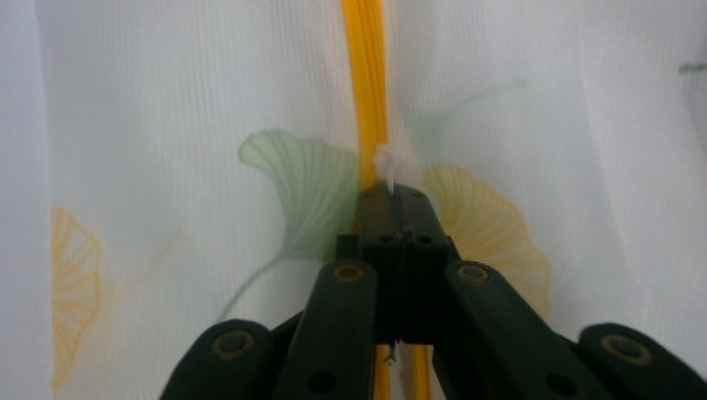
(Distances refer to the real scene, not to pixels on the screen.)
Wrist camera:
<question>What's the length of the vector from the point at <277, 122> to the point at <432, 172>?</question>
<answer>2 inches</answer>
<question>What's the length of the vector from the point at <119, 94> to the point at <327, 254>?</question>
<answer>3 inches</answer>
<question>What's the length of the vector from the point at <262, 302> to the point at <652, 300>?</question>
<answer>5 inches</answer>
<question>Depth to the point at <432, 172>, please.</question>
<answer>4 inches</answer>
<question>Is the point at <119, 94> at less than 9 inches from the camera? (yes/no)</question>
<answer>Yes</answer>
<question>I'd like the distance from the camera to the point at <327, 254>.</question>
<answer>4 inches</answer>
